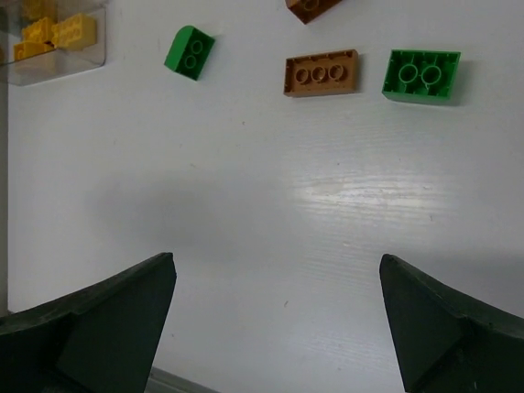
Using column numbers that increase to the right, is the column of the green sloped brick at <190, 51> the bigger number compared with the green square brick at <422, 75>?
no
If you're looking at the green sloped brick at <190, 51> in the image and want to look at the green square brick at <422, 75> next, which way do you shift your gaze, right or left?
right
